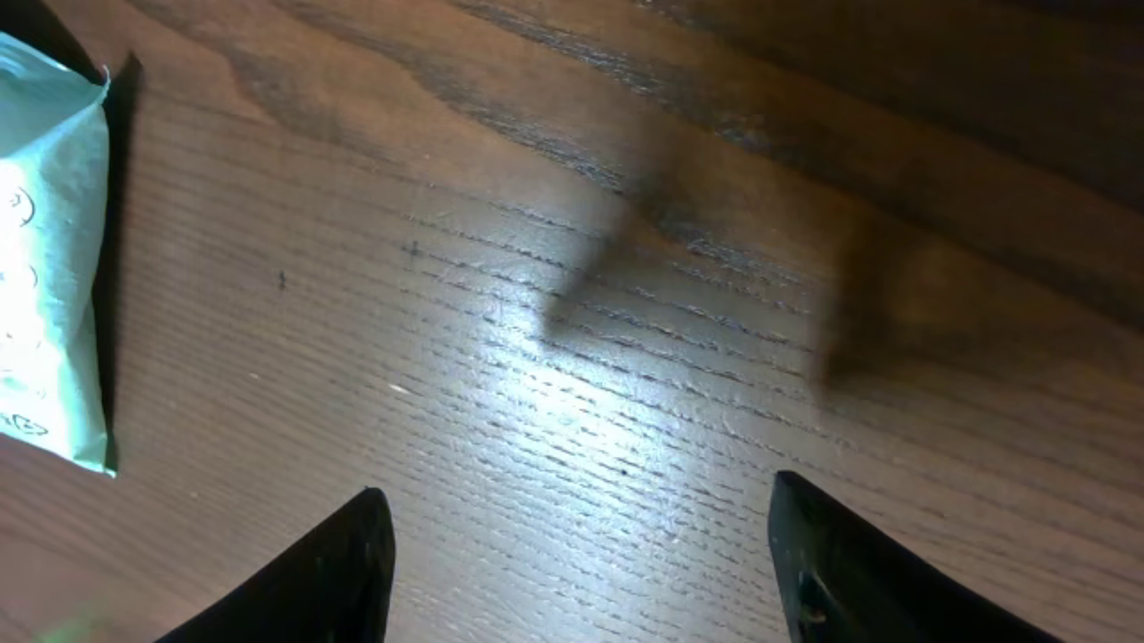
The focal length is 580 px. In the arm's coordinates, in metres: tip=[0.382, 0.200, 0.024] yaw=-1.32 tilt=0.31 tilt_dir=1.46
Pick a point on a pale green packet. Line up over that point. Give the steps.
Pale green packet: pixel (54, 124)
Going straight down, the gripper lands at: (612, 432)
Offset right in the picture ~ -0.121 m
Offset up in the picture ~ 0.063 m
Picture right, in the arm's axes = (cos(yaw), sin(yaw)) = (cos(-1.32), sin(-1.32)) = (0.248, -0.969)
Picture up, in the arm's axes = (-sin(yaw), cos(yaw)) = (0.969, 0.248)
Move = offset right * picture right + offset up * picture up = -0.121 * (0.248, -0.969) + 0.063 * (0.969, 0.248) = (0.031, 0.133) m
Goal = tip + move = (0.382, 0.200) + (0.031, 0.133) = (0.413, 0.333) m
Length of the move = sqrt(0.031**2 + 0.133**2) = 0.137 m
Already lined up (within 0.02 m)? 0.137 >= 0.02, so no
